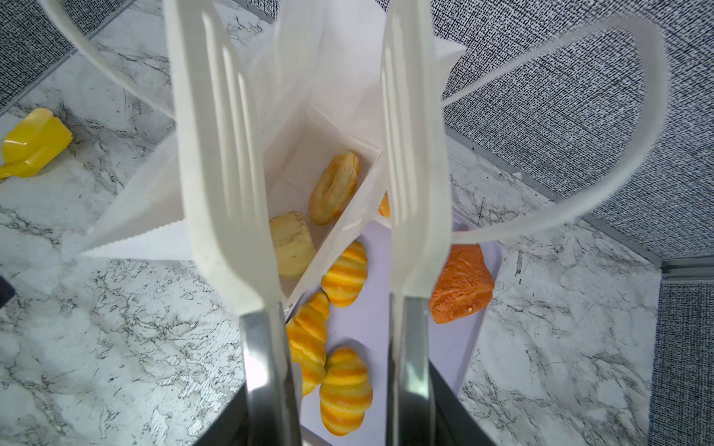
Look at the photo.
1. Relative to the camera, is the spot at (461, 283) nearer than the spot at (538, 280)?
yep
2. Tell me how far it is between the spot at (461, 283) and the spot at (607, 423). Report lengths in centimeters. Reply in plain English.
approx 33.2 cm
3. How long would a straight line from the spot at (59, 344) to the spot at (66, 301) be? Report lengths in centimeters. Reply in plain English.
Somewhere around 4.7 cm.
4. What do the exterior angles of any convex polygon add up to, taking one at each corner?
They always add up to 360 degrees.
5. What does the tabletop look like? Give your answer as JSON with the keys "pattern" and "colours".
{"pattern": "marble", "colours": ["white", "grey"]}
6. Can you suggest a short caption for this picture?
Robot gripper over bakery-style items and a white bag
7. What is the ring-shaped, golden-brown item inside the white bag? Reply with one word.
Donut
